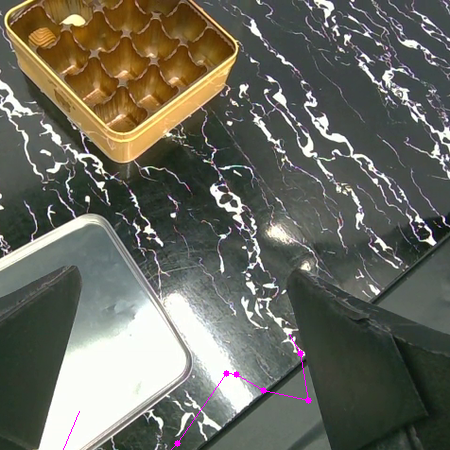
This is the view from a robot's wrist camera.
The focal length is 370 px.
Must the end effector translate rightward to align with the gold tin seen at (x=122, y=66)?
no
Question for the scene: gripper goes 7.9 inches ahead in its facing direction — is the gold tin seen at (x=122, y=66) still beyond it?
yes
